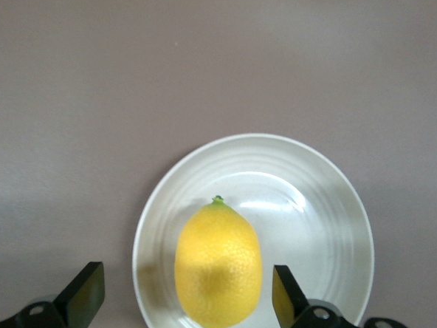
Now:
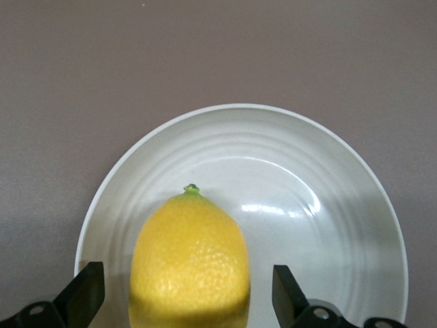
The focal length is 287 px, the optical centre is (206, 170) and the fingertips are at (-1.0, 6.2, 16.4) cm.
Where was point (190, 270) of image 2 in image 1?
[223, 260]
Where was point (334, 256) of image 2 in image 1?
[318, 241]
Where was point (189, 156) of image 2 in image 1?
[213, 171]
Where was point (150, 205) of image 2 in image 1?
[183, 208]
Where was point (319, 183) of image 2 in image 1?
[311, 191]
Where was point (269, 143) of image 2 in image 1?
[275, 162]
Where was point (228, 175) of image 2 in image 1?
[243, 186]
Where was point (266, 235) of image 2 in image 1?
[270, 230]
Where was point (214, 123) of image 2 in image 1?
[234, 147]
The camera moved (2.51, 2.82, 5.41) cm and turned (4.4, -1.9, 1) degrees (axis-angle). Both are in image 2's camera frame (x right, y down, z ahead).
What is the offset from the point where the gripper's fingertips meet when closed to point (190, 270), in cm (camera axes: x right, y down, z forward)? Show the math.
In image 1: (223, 260)
Lens distortion: small
With the camera's turn undone = (223, 260) rotated by (-4.4, 1.9, -1) degrees = (235, 285)
Disparity in x = 235 - 190 = 45 px
Pixels from centre = 235 - 206 = 29 px
Depth = (focal length × move right - pixels from centre × move ahead) / disparity = (287 × 2.51 - 29 × 5.41) / 45 = (720.37 - 156.89) / 45 = 563.48 / 45 = 12.5 cm
Right of the camera = (x - centre x) × depth / focal length = (190 - 206) × 12.5 / 287 = -0.7 cm
Down from the camera = (y - centre y) × depth / focal length = (270 - 170) × 12.5 / 287 = 4.4 cm
Offset = (right, down, depth) - fingertips = (-0.7, 4.4, 12.5) - (-1.0, 6.2, 16.4) = (0.3, -1.8, -3.9) cm
Between the fingers? no
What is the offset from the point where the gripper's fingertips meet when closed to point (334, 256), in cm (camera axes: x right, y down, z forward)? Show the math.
In image 1: (318, 241)
Lens distortion: small
With the camera's turn undone = (318, 241) rotated by (-4.4, 1.9, -1) degrees = (333, 264)
Disparity in y = 264 - 256 = 8 px, too small to triangulate
Depth by eye ≈ 18.9 cm
Right of the camera = (x - centre x) × depth / focal length = (334 - 206) × 18.9 / 287 = 8.4 cm
Down from the camera = (y - centre y) × depth / focal length = (256 - 170) × 18.9 / 287 = 5.7 cm
Offset = (right, down, depth) - fingertips = (8.4, 5.7, 18.9) - (-1.0, 6.2, 16.4) = (9.4, -0.5, 2.5) cm
Between the fingers? no
